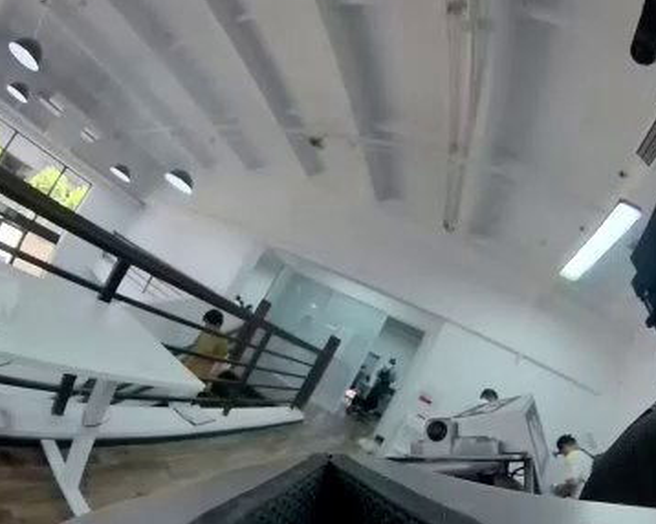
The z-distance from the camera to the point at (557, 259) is 3.7 meters.
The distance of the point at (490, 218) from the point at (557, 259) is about 1.3 meters.
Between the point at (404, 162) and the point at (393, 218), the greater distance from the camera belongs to the point at (393, 218).
